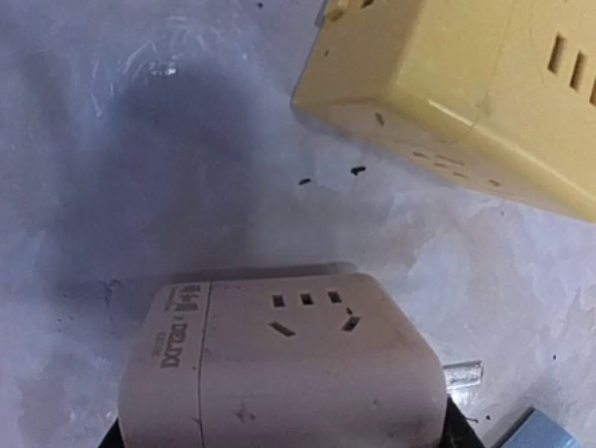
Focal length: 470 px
The spot at pixel <547, 27> and the spot at pixel <334, 246> differ in depth, and the closer of them is the spot at pixel <547, 27>.
In this photo, of the spot at pixel <127, 389> and the spot at pixel <280, 18>, the more distant one is the spot at pixel <280, 18>.
distance from the spot at pixel <332, 74> to the spot at pixel <127, 389> is roughly 3 inches
As the crow flies, the spot at pixel <251, 215> to the spot at pixel <334, 246> is 1 inch.
The 3D distance between the spot at pixel <547, 27> and the spot at pixel <280, 18> comes to 3 inches.
From the viewpoint of this photo, the spot at pixel <251, 215> is 5 inches away.
